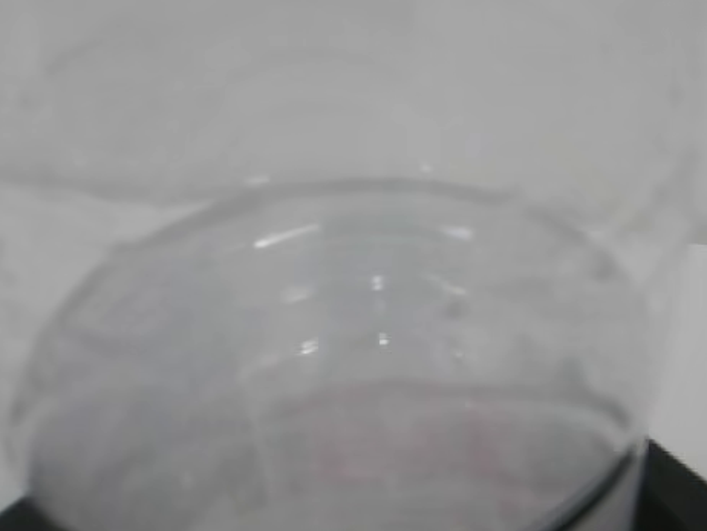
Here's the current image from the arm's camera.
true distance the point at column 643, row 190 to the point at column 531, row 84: 65 millimeters.
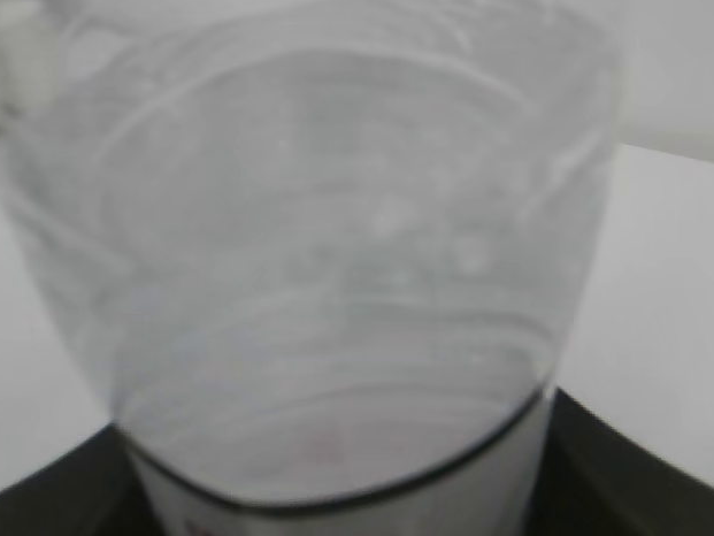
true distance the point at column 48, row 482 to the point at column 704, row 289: 236 millimeters.
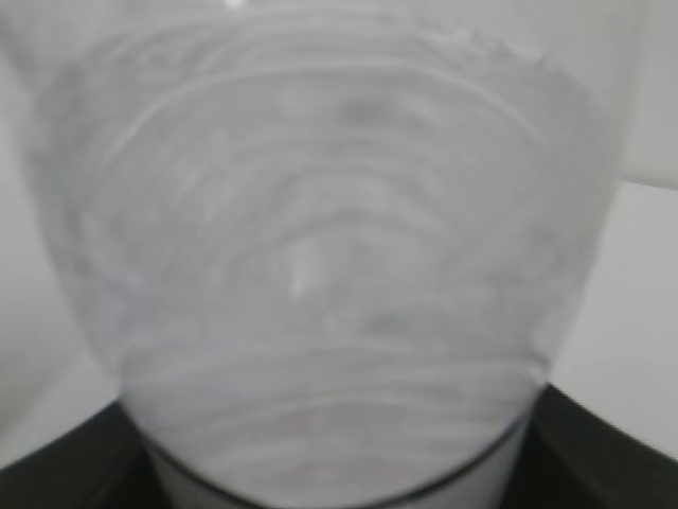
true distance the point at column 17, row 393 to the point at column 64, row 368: 22 millimeters.
